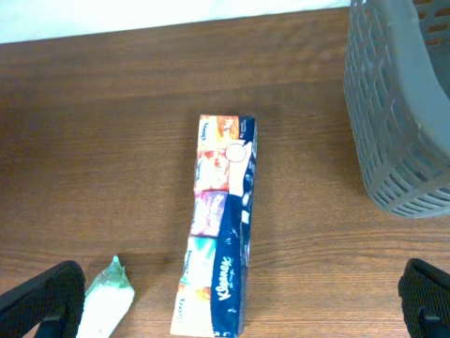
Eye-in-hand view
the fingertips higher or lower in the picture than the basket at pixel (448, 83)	lower
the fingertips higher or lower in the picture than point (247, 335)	higher
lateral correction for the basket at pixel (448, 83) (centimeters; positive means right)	+26.7
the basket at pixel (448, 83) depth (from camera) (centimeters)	41.6
